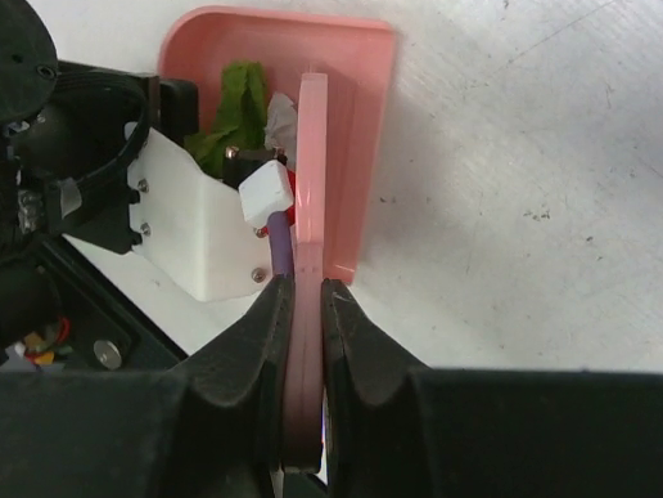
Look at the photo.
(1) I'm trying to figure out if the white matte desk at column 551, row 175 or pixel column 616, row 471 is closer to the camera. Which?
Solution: pixel column 616, row 471
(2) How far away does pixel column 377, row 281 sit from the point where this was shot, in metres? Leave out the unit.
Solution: 0.311
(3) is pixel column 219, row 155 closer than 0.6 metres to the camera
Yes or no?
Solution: Yes.
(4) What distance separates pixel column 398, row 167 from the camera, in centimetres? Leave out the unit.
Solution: 27.7
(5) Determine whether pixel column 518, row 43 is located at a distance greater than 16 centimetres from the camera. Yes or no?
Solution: Yes.
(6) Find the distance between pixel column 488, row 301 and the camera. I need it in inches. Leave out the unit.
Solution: 11.3
